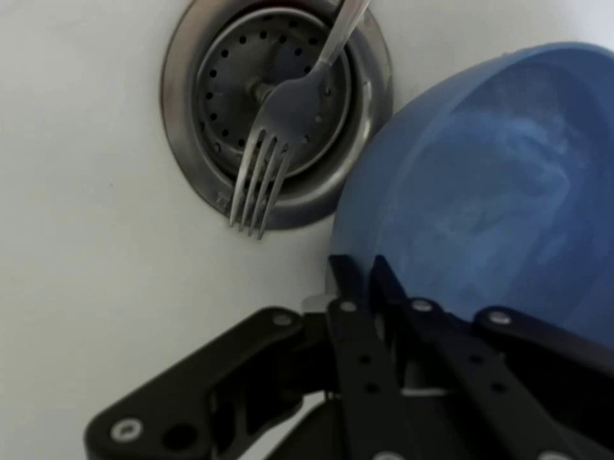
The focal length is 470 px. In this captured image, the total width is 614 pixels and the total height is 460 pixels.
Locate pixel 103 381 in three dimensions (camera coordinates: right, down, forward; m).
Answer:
(-0.083, 0.062, 0.186)

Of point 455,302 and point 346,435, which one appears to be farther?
point 455,302

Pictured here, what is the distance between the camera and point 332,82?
22.0 cm

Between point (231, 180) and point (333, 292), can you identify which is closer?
point (333, 292)

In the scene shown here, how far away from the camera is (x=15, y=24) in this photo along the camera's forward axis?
14.4 cm

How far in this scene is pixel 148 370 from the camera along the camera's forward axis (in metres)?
0.195

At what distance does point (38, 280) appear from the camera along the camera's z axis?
0.165 m

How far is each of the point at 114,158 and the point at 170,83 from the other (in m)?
0.036

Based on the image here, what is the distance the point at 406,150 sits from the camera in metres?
0.158

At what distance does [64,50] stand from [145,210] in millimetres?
62

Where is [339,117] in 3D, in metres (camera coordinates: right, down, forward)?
(0.016, -0.054, 0.228)

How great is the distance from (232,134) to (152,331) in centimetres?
9.1

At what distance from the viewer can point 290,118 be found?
0.213 meters

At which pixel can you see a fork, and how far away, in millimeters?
(296, 106), 212 millimeters

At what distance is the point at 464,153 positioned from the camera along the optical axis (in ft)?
0.697

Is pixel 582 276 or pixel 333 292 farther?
pixel 582 276

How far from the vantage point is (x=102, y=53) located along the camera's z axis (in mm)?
160

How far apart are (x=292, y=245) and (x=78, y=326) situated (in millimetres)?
98

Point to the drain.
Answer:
(238, 96)
